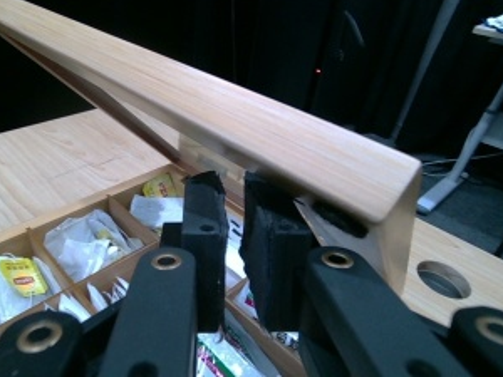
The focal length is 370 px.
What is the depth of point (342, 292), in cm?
6.1
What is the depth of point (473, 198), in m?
1.644
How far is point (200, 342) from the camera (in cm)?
20.6
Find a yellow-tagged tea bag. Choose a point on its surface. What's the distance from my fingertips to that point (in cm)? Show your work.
Where the fingertips would meet: pixel (229, 203), depth ≈ 11.2 cm
Yellow-tagged tea bag: pixel (19, 270), depth ≈ 25.2 cm
Forward = object depth - fingertip depth = 25.2 - 11.2 = 14.0 cm
Right of the fingertips ≈ -13.5 cm
Down from the fingertips ≈ 5.7 cm
Distance = sqrt(forward^2 + right^2 + down^2) = sqrt(14.0^2 + (-13.5)^2 + 5.7^2) = 20.3 cm
